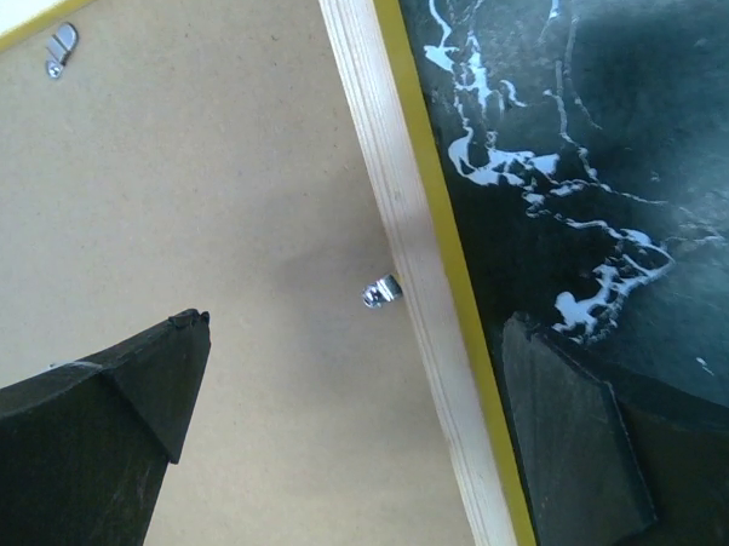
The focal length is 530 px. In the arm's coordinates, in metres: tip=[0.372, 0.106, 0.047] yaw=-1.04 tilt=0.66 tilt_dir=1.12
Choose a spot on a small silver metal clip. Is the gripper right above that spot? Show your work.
Small silver metal clip: pixel (62, 44)
Where the gripper would land: (391, 284)
Error right in the picture ≈ -0.130 m
Error up in the picture ≈ 0.080 m
Picture right, in the arm's axes = (cos(yaw), sin(yaw)) = (cos(-1.04), sin(-1.04)) = (0.506, -0.862)
Picture up, in the arm's axes = (-sin(yaw), cos(yaw)) = (0.862, 0.506)
Move = error right * picture right + error up * picture up = -0.130 * (0.506, -0.862) + 0.080 * (0.862, 0.506) = (0.003, 0.153) m
Goal = tip + move = (0.372, 0.106) + (0.003, 0.153) = (0.375, 0.259) m
Length of the move = sqrt(0.003^2 + 0.153^2) = 0.153 m
Lined up (within 0.02 m)? 0.153 >= 0.02, so no
